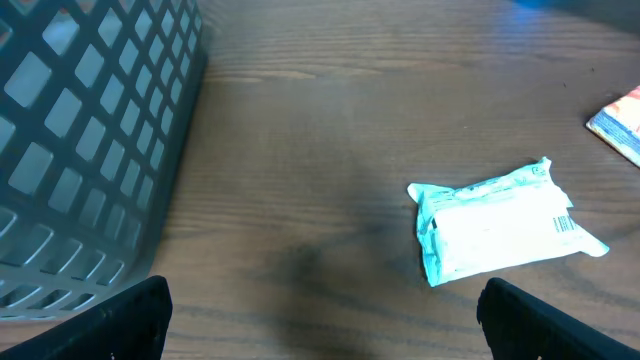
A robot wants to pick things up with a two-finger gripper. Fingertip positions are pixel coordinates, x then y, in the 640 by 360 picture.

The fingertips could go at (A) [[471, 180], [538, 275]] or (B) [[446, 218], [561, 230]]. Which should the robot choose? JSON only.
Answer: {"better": "A", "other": "too_narrow"}

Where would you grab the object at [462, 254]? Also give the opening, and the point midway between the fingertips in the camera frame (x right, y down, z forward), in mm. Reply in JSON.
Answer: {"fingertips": [[476, 175], [522, 281]], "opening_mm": 90, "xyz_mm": [138, 35, 256]}

